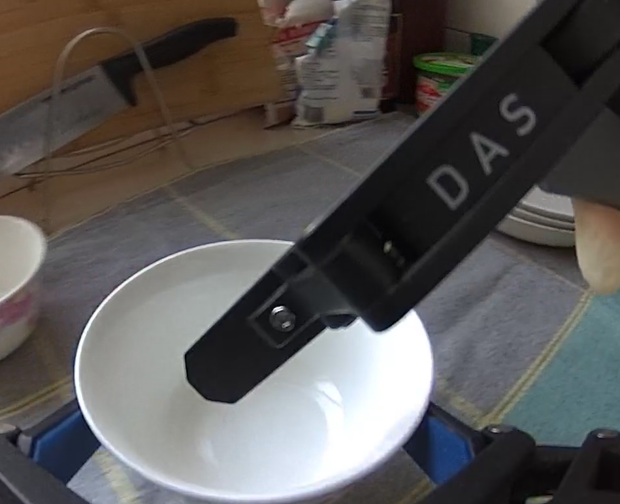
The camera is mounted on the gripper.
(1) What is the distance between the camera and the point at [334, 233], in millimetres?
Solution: around 72 millimetres
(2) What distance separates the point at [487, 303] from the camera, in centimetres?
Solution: around 30.0 centimetres
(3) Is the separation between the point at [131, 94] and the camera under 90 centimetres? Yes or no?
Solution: yes
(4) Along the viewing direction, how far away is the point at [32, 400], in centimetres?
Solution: around 21.9 centimetres
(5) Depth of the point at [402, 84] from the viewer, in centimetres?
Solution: around 60.8 centimetres
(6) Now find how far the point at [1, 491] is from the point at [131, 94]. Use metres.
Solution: around 0.367 metres
